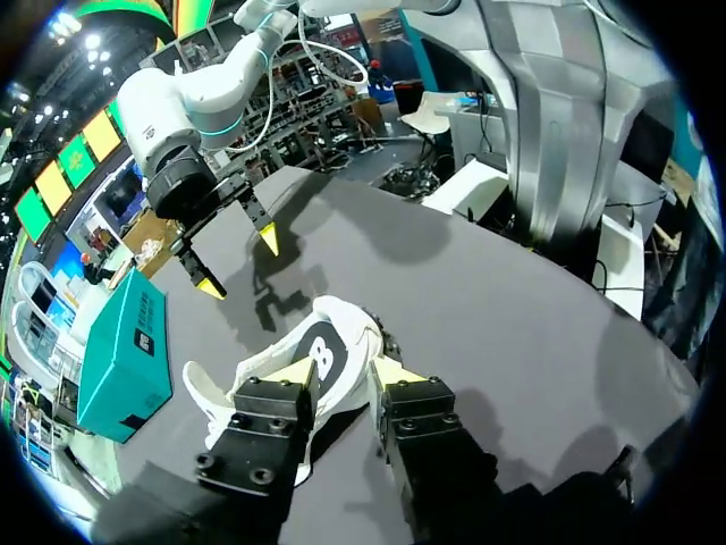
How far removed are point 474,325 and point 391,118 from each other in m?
3.88

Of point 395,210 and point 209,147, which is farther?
point 395,210

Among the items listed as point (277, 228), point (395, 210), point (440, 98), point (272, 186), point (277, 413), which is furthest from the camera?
point (440, 98)

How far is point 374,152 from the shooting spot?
8.114 ft

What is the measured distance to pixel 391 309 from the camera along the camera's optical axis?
316mm

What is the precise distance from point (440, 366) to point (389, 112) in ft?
14.31

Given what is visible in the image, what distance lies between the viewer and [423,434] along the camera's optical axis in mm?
61

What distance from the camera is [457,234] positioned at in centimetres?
36.0

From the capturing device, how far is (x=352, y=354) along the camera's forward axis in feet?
0.64

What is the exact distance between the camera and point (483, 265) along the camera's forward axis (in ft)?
1.01

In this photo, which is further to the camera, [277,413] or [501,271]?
[501,271]

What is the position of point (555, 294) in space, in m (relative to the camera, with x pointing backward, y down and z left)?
(-0.235, 0.031, -0.268)

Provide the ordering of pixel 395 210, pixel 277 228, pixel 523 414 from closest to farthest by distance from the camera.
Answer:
pixel 523 414
pixel 395 210
pixel 277 228

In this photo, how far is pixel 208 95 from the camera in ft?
0.78

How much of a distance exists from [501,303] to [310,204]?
47.7 centimetres

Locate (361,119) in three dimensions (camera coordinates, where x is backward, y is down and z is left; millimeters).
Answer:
(-2455, -1800, -87)

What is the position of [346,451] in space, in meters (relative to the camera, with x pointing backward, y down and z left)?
(-0.211, 0.198, 0.008)

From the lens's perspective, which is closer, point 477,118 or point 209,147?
point 209,147

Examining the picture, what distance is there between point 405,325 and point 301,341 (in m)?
0.13

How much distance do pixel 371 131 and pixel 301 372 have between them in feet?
10.04

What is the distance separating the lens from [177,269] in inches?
25.13

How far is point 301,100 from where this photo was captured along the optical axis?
6.454 feet

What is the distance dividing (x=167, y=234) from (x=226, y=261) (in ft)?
9.03
